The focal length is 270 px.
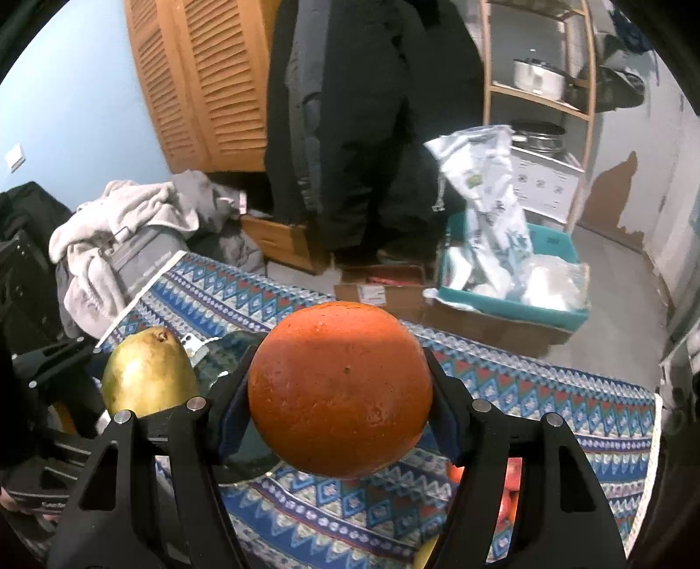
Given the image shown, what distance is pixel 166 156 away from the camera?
96.6 cm

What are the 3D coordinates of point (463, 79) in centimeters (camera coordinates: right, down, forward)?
(28.5, -46.6, 43.6)

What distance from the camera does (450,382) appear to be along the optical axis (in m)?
0.082

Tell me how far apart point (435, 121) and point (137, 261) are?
0.756 meters

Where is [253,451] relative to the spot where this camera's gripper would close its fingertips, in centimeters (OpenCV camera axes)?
(-11.8, 19.5, 17.8)

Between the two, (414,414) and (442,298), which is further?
(442,298)

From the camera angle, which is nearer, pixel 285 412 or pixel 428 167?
pixel 285 412

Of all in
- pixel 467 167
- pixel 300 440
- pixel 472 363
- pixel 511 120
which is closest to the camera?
pixel 300 440

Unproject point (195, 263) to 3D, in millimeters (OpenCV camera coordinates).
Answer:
(-338, -47, 576)

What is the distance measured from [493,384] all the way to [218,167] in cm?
101.7

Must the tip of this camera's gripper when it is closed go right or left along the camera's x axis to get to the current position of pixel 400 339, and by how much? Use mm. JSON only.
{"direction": "right", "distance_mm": 18}

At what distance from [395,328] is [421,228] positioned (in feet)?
1.881

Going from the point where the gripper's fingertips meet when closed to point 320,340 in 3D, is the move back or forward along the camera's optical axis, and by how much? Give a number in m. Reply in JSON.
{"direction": "back", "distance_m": 0.047}

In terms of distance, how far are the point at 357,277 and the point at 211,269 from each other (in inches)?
18.40

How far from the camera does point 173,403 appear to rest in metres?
0.114

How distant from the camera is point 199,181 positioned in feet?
2.640

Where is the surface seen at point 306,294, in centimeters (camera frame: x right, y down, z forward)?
(-5.7, 2.0, 47.4)

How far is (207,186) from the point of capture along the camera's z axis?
0.823m

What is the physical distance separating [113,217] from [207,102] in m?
0.477

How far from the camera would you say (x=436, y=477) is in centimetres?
25.7

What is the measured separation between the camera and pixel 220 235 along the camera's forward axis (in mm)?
942

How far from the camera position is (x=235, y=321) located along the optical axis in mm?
477

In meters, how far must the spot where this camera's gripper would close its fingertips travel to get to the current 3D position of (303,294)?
0.352

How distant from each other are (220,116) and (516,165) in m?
0.864

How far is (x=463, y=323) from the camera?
0.516 m

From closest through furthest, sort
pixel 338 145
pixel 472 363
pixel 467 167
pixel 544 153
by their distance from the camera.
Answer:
pixel 472 363 < pixel 467 167 < pixel 338 145 < pixel 544 153

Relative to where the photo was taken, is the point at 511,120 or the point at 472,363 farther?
the point at 511,120
